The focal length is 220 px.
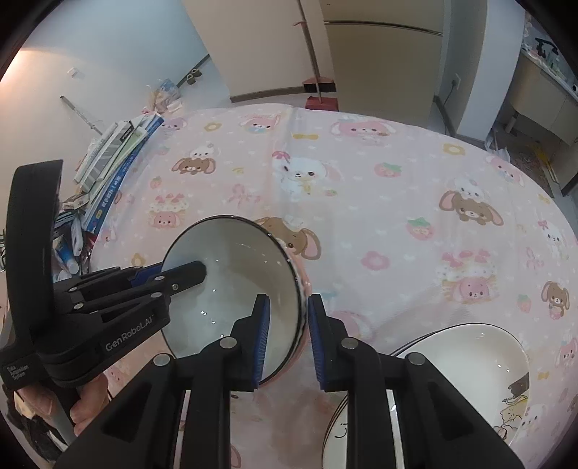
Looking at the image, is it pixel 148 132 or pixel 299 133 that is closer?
pixel 299 133

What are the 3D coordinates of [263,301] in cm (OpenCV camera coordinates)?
(-1.3, 2.9, 10.8)

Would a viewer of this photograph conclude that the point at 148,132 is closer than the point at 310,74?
Yes

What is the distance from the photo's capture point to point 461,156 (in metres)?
0.22

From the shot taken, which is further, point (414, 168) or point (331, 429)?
point (414, 168)

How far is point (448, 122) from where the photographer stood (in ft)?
3.35

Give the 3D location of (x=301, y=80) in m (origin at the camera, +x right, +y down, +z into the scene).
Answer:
(0.093, -1.136, 1.238)

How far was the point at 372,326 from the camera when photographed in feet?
0.58

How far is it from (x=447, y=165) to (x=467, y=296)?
16.5 cm

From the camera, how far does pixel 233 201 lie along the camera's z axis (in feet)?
0.88

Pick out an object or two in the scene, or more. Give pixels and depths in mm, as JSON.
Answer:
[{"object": "broom", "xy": [318, 90], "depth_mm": 1142}]

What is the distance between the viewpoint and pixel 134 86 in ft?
4.98

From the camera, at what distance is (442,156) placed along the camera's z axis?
0.736 feet

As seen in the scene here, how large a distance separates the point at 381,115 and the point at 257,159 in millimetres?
1070

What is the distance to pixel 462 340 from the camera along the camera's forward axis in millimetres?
126

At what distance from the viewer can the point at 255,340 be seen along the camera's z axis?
0.08 metres

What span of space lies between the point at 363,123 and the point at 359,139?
3.8cm

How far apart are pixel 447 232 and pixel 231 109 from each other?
40.6 centimetres
